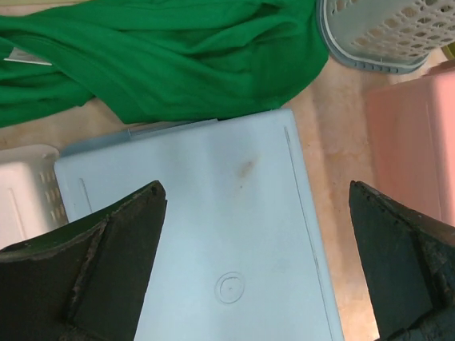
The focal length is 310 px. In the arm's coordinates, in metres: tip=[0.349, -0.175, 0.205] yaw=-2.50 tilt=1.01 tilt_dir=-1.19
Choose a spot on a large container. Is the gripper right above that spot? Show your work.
Large container: at (391, 9)
Going straight down, the gripper lands at: (209, 185)
Offset right in the image ≈ 0.181 m
Offset up in the image ≈ 0.174 m
Image right, in the arm's axes = (cos(yaw), sin(yaw)) = (cos(-2.50), sin(-2.50)) = (-0.801, -0.598)
Image up, in the arm's axes = (-sin(yaw), cos(yaw)) = (0.598, -0.801)
Move = offset right · image right + offset up · image up = 0.181 · (-0.801, -0.598) + 0.174 · (0.598, -0.801) = (-0.041, -0.248) m
Target = tip + move = (0.349, -0.175) + (-0.041, -0.248) = (0.308, -0.423) m
Length of the move = √((-0.041)² + (-0.248)²) = 0.251 m
Lined up (within 0.02 m)? 0.251 ≥ 0.02, so no
